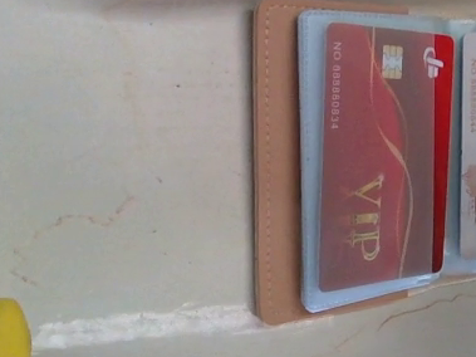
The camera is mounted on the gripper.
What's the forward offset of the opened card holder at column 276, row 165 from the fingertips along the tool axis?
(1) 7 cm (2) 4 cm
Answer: 1
